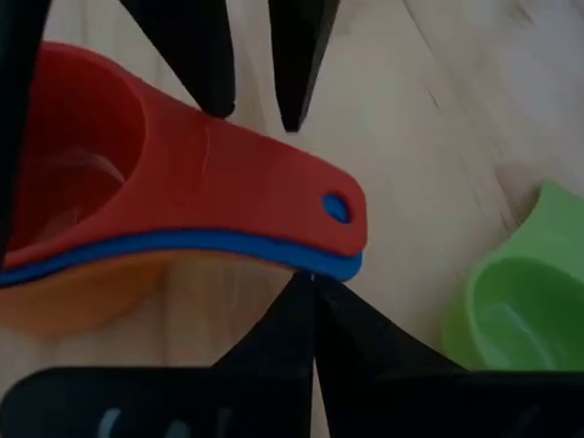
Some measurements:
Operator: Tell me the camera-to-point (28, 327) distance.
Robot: 12.2 cm
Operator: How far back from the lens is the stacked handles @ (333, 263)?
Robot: 10.7 cm
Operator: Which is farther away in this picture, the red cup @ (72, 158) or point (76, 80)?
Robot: the red cup @ (72, 158)
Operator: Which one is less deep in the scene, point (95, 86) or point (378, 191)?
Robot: point (95, 86)
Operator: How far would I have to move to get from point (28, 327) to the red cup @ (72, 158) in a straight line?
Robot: 6.2 cm
